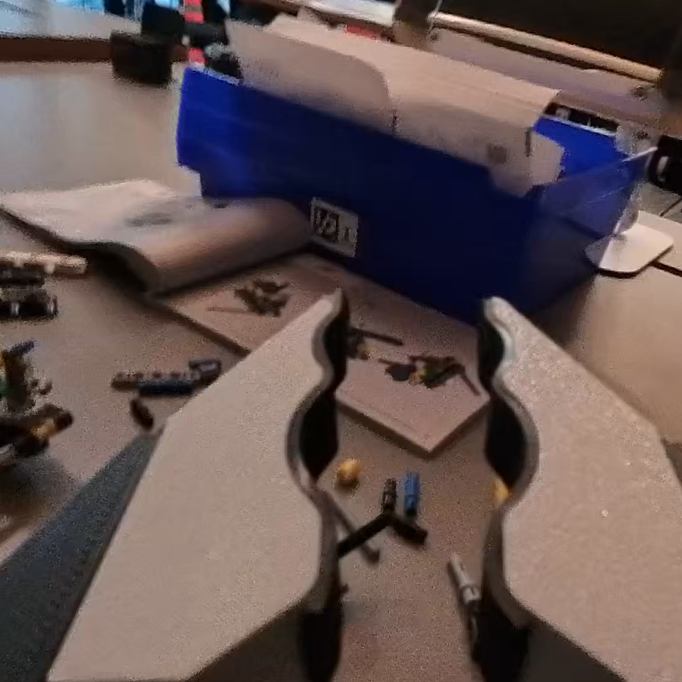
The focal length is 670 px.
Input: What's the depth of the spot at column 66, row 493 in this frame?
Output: 262 mm
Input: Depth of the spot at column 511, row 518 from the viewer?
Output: 79 mm
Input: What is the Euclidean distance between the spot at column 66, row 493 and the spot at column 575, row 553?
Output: 229 mm
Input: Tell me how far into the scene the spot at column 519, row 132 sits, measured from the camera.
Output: 339 mm
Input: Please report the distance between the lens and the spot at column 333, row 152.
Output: 432 mm
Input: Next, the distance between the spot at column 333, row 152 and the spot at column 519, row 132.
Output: 133 mm
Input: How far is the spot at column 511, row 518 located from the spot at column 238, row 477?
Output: 35 mm
